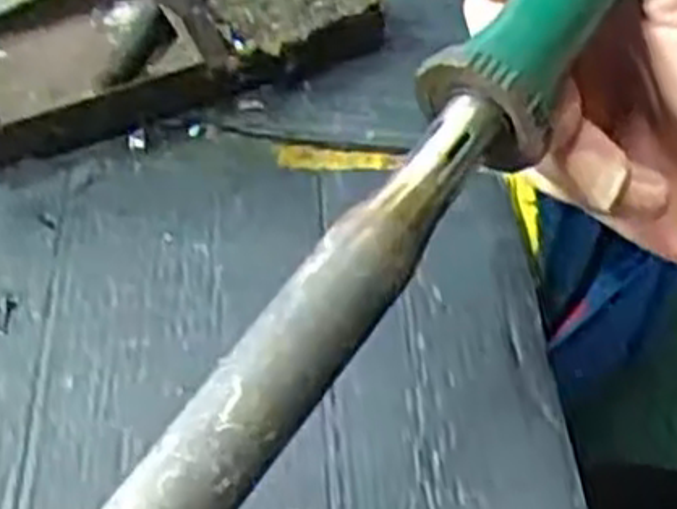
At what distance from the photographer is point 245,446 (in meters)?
0.210

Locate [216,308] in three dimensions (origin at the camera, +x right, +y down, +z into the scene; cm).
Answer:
(-3.7, 1.6, 33.7)

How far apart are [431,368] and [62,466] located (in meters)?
0.105

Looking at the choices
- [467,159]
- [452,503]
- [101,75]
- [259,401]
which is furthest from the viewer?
[101,75]

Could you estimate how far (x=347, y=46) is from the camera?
0.419 m

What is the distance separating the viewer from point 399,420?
1.020 ft

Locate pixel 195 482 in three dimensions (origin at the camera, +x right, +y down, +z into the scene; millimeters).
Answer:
(-26, 41, 206)

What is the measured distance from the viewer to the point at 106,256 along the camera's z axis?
0.348m

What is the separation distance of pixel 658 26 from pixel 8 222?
0.676 feet

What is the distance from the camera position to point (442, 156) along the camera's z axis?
241 mm

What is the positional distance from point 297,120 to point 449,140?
16.3 centimetres

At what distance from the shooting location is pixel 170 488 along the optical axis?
0.672 ft

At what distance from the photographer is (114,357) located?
0.322 m

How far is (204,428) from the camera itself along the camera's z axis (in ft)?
0.686

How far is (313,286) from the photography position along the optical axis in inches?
8.72

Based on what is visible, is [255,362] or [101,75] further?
[101,75]

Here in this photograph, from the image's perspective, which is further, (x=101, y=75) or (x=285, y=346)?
(x=101, y=75)

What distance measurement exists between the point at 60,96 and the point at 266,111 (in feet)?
0.247

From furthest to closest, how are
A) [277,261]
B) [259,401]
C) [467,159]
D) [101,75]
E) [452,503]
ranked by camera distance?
[101,75] → [277,261] → [452,503] → [467,159] → [259,401]

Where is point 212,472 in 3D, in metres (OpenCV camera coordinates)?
(-0.023, 0.040, 0.207)

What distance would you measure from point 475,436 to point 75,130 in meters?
0.172

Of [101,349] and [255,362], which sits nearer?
[255,362]
